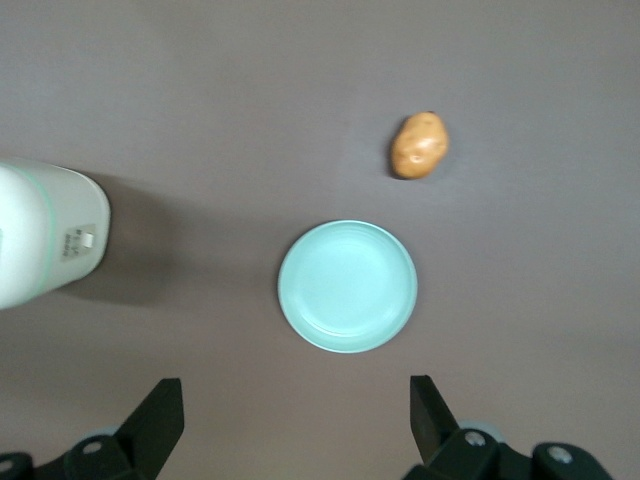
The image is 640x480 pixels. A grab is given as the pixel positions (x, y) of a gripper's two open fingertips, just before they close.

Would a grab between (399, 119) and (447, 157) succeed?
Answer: Yes

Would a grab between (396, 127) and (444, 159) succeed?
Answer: Yes

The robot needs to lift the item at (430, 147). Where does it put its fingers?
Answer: [[392, 130], [443, 163]]

